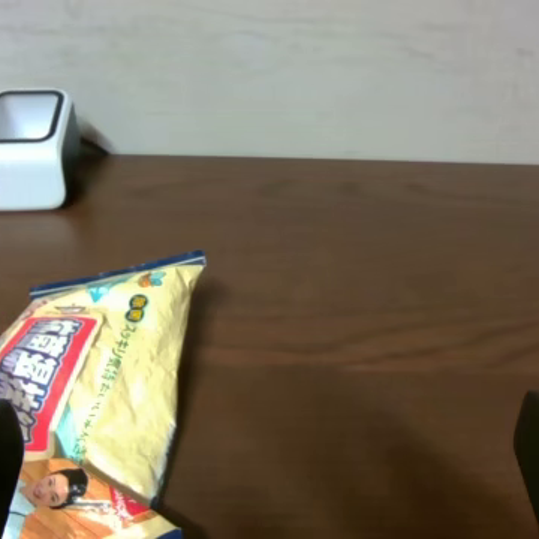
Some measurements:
**How deep is the scanner near (18, 150) relative to the fingertips, in the gripper's pointing direction? Use centimeters.**
~36.8 cm

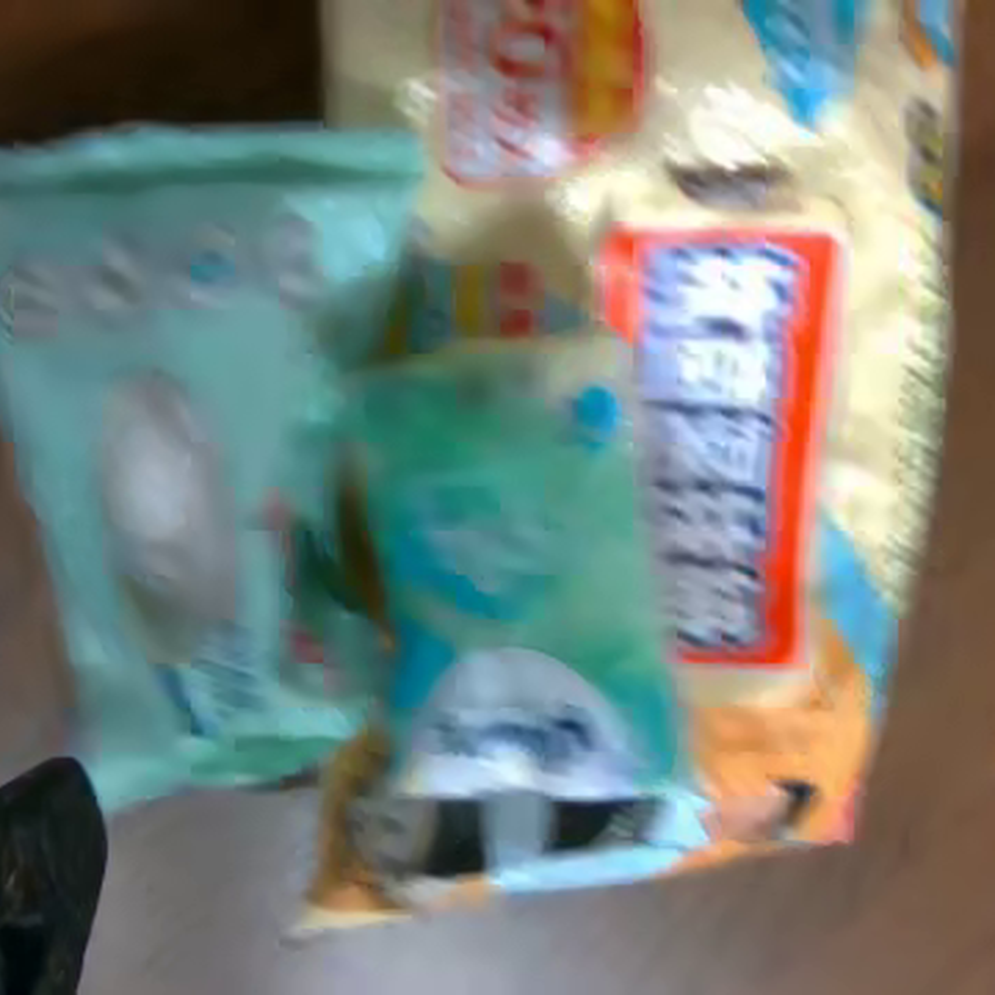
**How deep is the yellow pack near (769, 415) relative to the fingertips, in the gripper's pointing direction? Use centimeters.**
~8.9 cm

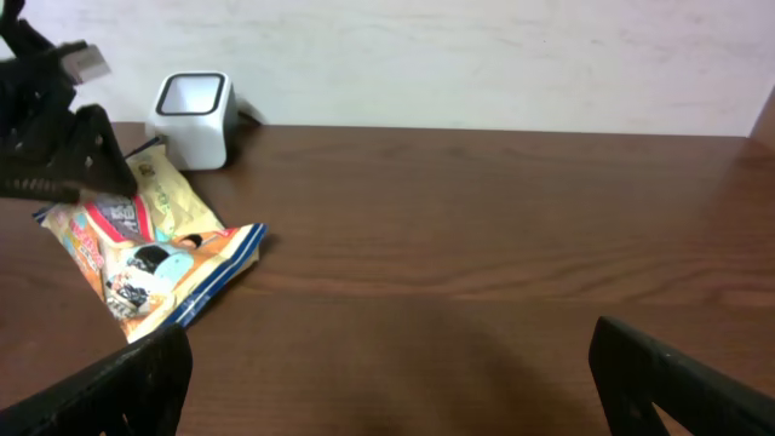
**How deep is the packet near (147, 259) relative to the fingertips, in the gripper's pointing direction? Use centimeters.**
~16.9 cm

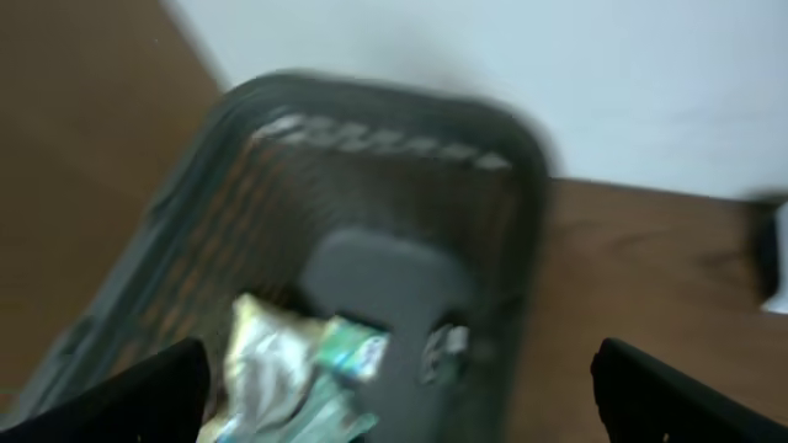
**How deep is the foil packet near (266, 357) relative to the fingertips, in the gripper's pointing direction? Use centimeters.**
~22.9 cm

